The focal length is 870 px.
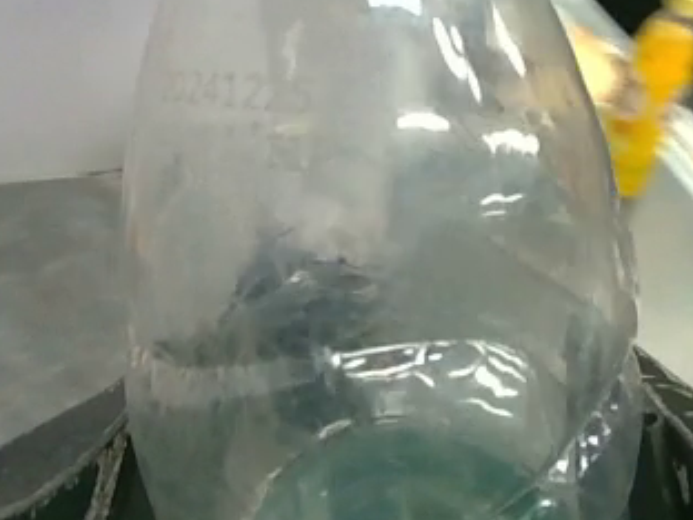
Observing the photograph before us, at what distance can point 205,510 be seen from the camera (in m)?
0.085

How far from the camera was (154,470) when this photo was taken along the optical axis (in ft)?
0.296

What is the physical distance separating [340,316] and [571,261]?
2.4 cm

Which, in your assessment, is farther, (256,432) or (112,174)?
(112,174)

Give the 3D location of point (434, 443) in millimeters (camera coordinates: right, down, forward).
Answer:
(8, 16, 79)

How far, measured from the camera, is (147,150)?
0.287 ft

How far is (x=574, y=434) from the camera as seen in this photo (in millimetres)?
84

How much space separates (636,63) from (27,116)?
55.6 cm

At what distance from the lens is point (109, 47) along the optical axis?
2.534 ft

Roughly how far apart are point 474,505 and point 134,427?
0.120 feet

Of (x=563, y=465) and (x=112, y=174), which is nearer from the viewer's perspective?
(x=563, y=465)

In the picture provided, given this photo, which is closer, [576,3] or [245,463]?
[245,463]

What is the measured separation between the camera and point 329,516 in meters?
0.080

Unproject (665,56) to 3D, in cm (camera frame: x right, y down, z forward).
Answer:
(28.7, -18.3, 75.7)

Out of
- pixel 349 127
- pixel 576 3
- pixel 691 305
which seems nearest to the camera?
pixel 349 127

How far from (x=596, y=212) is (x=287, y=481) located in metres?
0.040

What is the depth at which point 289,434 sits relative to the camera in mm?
80

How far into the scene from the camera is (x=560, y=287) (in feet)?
0.272

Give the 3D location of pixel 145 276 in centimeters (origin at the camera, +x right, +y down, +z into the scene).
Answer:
(-2.0, 0.2, 8.8)

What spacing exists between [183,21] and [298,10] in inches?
0.52

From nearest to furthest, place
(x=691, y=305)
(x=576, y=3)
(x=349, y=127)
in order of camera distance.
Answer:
(x=349, y=127) → (x=691, y=305) → (x=576, y=3)

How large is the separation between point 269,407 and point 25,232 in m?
0.702

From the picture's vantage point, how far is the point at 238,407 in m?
0.081
